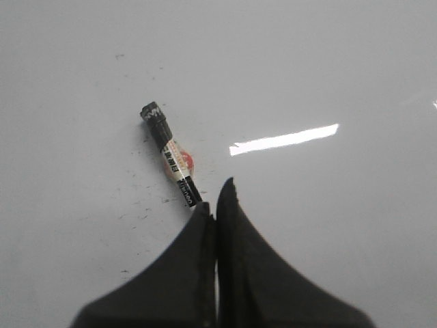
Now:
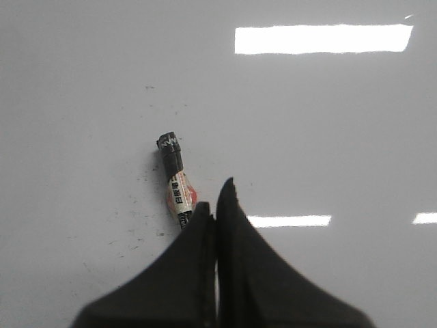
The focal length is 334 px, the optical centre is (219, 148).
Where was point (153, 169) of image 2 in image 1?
[144, 141]
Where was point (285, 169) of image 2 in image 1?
[273, 114]
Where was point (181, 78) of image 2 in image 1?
[151, 39]
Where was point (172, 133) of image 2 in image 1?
[153, 103]
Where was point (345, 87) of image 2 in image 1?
[325, 13]
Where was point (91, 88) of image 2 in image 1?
[61, 69]
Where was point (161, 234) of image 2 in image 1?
[166, 201]
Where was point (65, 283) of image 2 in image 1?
[88, 261]
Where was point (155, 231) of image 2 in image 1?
[160, 199]
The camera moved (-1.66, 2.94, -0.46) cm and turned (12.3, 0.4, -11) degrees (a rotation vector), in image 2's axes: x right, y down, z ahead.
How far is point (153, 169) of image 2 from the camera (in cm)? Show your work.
Match in image 1: (144, 141)
Lens distortion: small
With the camera's turn undone = (144, 141) rotated by (-12.3, -0.4, 11) degrees = (136, 198)
Disparity in y = 198 - 169 = 29 px
Pixels from centre = 198 - 148 = 50 px
Depth = (focal length × move down - pixels from centre × move ahead) / disparity = (334 × 2.94 - 50 × (-0.46)) / 29 = (981.96 - (-23)) / 29 = 1004.96 / 29 = 34.7 cm
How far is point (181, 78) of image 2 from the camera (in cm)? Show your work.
Match in image 1: (151, 39)
Lens distortion: small
With the camera's turn undone = (151, 39) rotated by (-12.3, -0.4, 11) degrees = (166, 103)
Disparity in y = 103 - 78 = 25 px
Pixels from centre = 103 - 148 = -45 px
Depth = (focal length × move down - pixels from centre × move ahead) / disparity = (334 × 2.94 - (-45) × (-0.46)) / 25 = (981.96 - 20.7) / 25 = 961.26 / 25 = 38.5 cm
